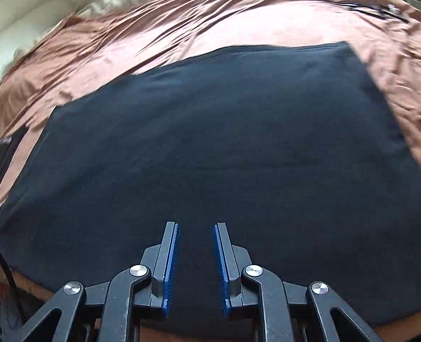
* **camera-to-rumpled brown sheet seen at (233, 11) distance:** 21 inches
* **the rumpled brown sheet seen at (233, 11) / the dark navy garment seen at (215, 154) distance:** 21 inches
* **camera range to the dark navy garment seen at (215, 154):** 10 inches
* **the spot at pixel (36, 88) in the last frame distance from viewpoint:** 24 inches
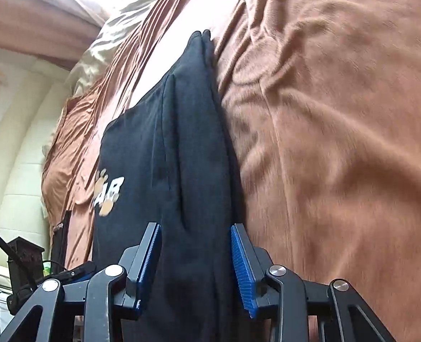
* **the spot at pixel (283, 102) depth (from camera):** 7 inches
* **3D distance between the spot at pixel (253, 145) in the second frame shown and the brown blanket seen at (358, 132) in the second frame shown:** 3 inches
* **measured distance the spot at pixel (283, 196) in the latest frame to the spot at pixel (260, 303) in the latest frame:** 3 inches
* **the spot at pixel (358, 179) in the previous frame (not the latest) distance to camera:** 8 inches
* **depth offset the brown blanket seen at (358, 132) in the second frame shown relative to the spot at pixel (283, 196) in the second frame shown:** -1 inch
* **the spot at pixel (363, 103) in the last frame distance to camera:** 5 inches
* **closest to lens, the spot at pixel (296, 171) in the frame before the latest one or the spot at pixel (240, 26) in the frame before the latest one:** The spot at pixel (296, 171) in the frame before the latest one
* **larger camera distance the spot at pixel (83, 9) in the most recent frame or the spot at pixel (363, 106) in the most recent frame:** The spot at pixel (83, 9) in the most recent frame
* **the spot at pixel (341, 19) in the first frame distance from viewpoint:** 16 inches
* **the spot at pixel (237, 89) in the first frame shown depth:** 13 inches
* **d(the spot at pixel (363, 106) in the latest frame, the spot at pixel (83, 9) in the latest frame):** 69 inches
